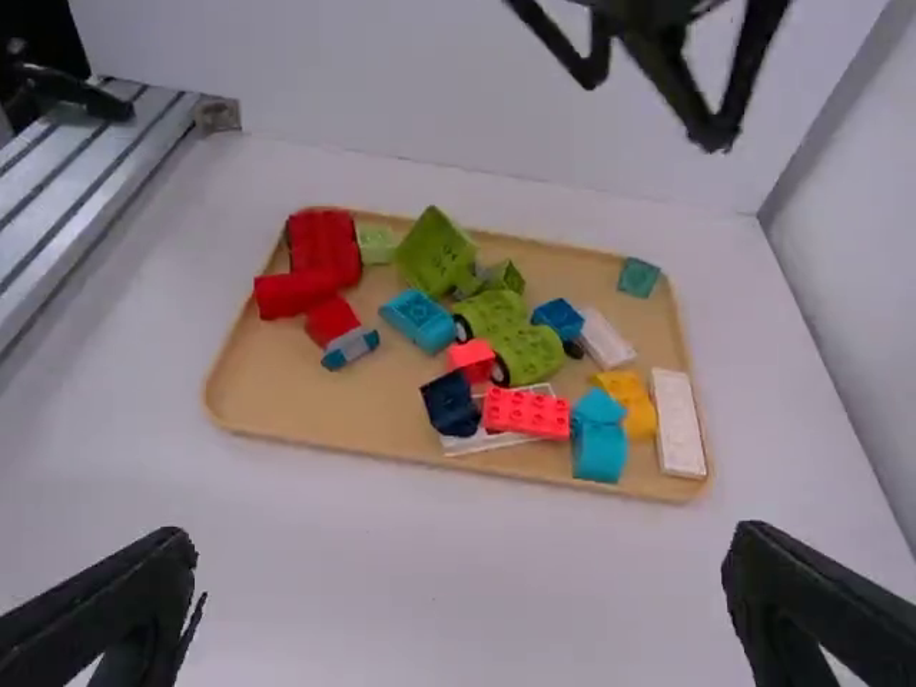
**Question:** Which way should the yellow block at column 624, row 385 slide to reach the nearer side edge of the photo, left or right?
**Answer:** right

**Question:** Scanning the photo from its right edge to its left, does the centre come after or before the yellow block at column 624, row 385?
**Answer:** after

